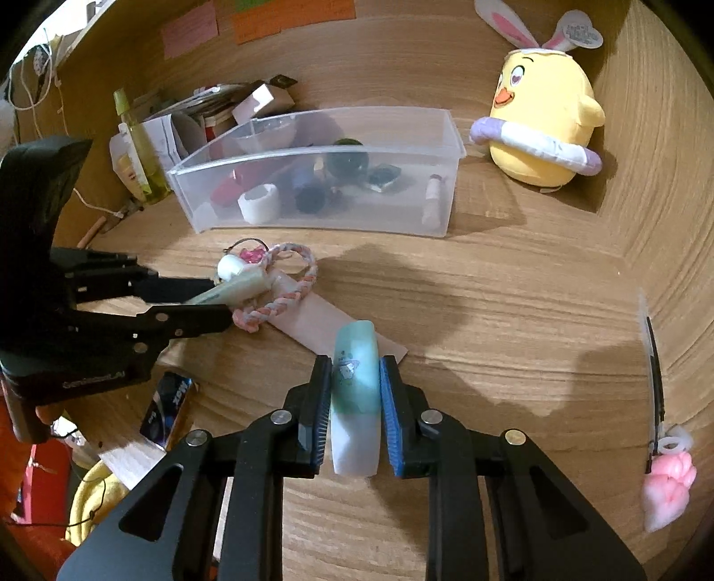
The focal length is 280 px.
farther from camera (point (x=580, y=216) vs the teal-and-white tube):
point (x=580, y=216)
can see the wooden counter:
yes
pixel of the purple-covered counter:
not in frame
